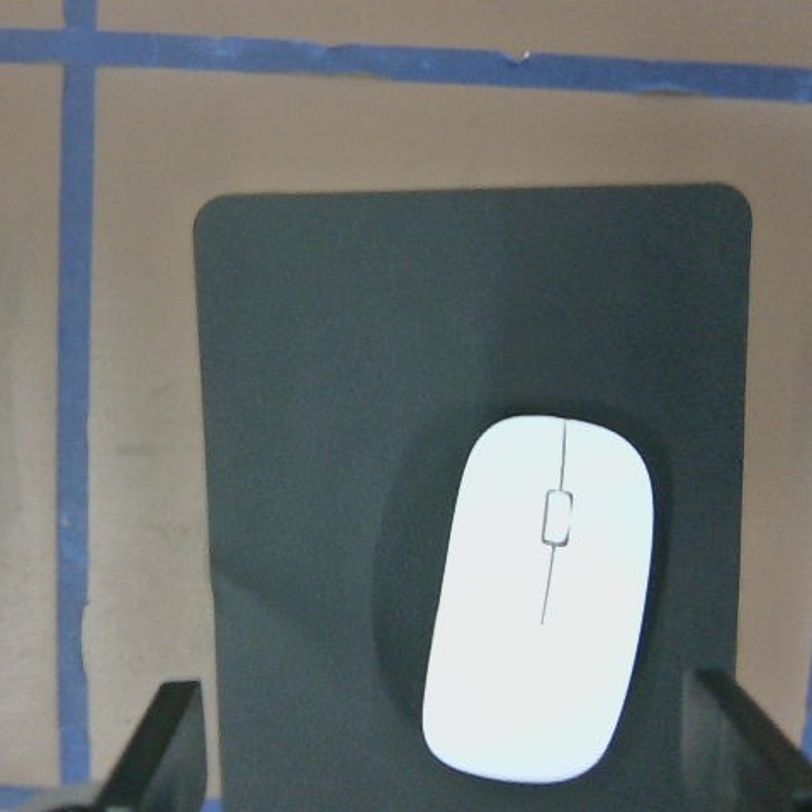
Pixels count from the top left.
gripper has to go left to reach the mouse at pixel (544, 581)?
No
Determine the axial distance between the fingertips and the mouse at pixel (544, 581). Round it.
Approximately 4 inches.
